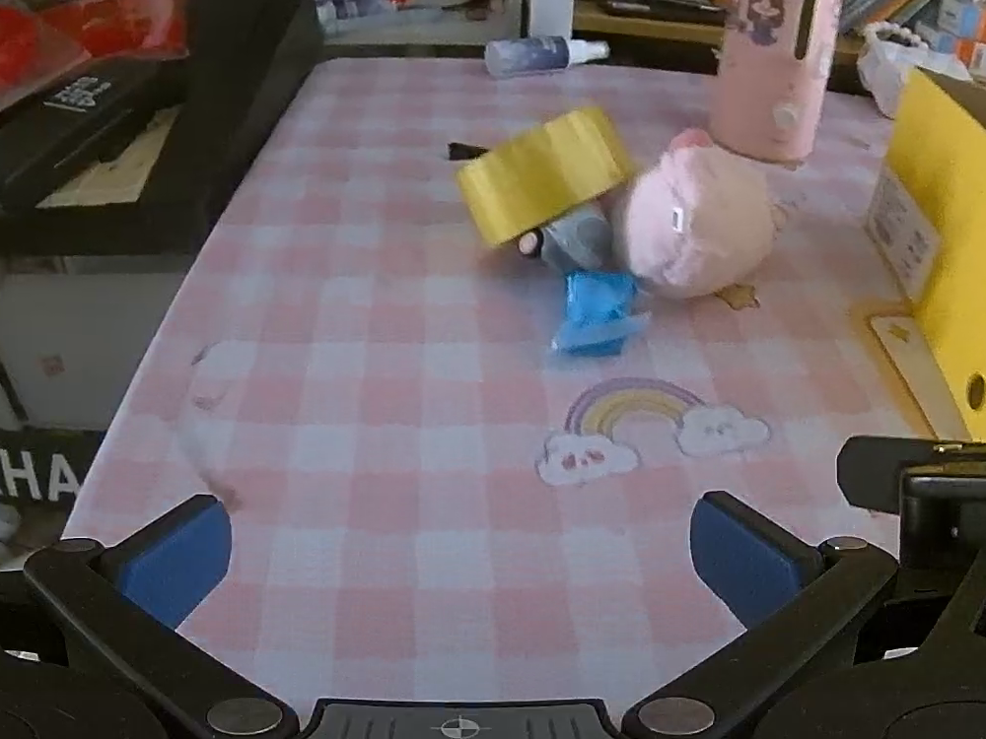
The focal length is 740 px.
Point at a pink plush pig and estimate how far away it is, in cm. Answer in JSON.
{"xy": [697, 235], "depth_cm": 32.5}
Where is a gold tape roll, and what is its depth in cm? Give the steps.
Pixel: (544, 175)
Edge pixels: (469, 211), (620, 135)
Apparent size = sqrt((620 - 469)**2 + (211 - 135)**2) = 169 px
Physical size ~ 8.6 cm
Depth = focal length * physical size / apparent size = 740 * 8.6 / 169 = 37.7 cm
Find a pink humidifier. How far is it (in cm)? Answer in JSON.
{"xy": [781, 47], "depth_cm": 45.8}
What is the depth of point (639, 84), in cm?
62.8
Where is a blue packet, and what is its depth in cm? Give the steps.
Pixel: (594, 313)
Edge pixels: (563, 313), (637, 317)
Apparent size = sqrt((637 - 563)**2 + (317 - 313)**2) = 74 px
Physical size ~ 3.4 cm
Depth = focal length * physical size / apparent size = 740 * 3.4 / 74 = 34.0 cm
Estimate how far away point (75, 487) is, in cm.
77.8
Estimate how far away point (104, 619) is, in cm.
7.3
